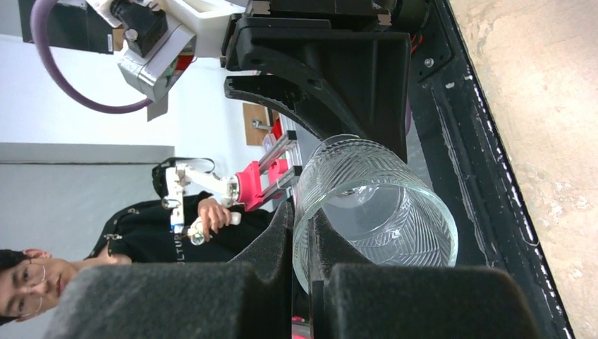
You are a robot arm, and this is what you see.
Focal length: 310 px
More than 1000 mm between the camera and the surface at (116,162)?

Yes

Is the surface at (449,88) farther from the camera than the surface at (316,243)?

Yes

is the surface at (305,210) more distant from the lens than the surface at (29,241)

No

